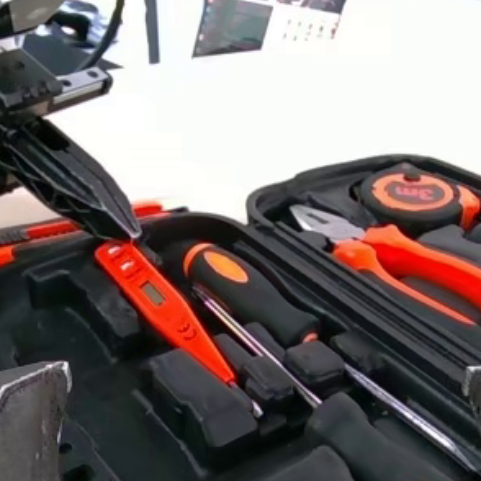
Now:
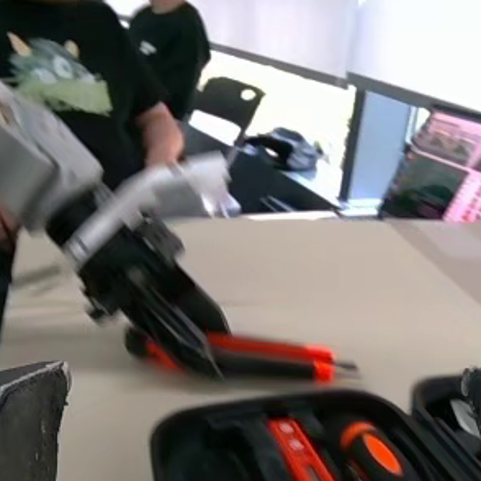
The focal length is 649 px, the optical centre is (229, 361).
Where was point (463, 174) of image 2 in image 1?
[268, 10]
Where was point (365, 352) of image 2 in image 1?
[195, 185]
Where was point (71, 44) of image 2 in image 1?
out of view
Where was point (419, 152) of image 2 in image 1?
out of view
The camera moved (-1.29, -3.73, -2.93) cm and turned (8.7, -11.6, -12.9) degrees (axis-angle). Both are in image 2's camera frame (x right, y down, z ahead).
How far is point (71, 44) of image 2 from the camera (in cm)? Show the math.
Match in image 1: out of view, so can't triangulate
Estimated depth ~ 113.5 cm
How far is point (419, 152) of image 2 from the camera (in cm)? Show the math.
Match in image 1: out of view, so can't triangulate
Estimated depth ~ 112.1 cm
